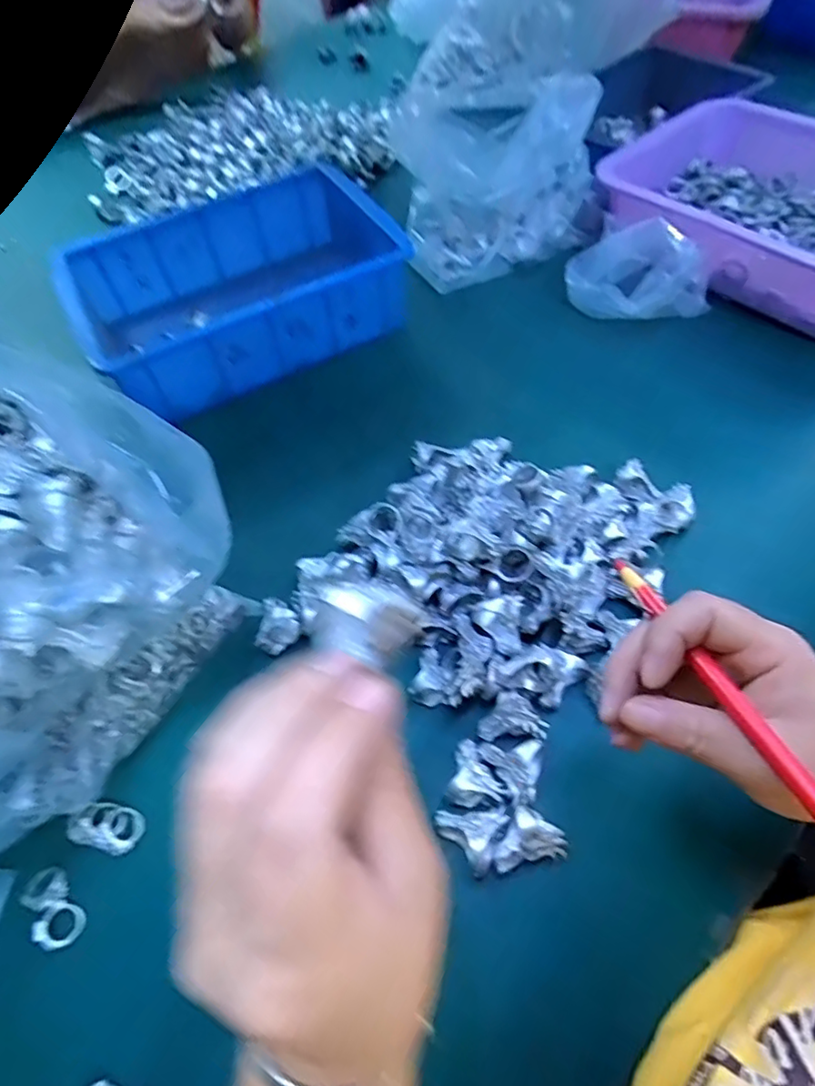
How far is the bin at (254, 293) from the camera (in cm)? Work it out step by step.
Opposite edges: (83, 352), (394, 221)
Physical span ≈ 33.2 cm
Span in the image = sqrt((394 - 83)^2 + (352 - 221)^2) = 337 px
Focal length ≈ 580 px
Distance from the camera = focal length * physical span / span in the image = 580 * 33.2 / 337 = 57.1 cm
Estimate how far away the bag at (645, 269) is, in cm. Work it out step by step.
Opposite edges: (564, 270), (706, 271)
Physical span ≈ 12.8 cm
Span in the image = sqrt((706 - 564)^2 + (271 - 270)^2) = 142 px
Distance from the camera = focal length * physical span / span in the image = 580 * 12.8 / 142 = 52.3 cm
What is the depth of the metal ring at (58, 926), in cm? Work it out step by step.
Opposite edges: (31, 925), (86, 925)
Physical span ≈ 3.0 cm
Span in the image = 86 - 31 = 55 px
Distance from the camera = focal length * physical span / span in the image = 580 * 3.0 / 55 = 31.6 cm
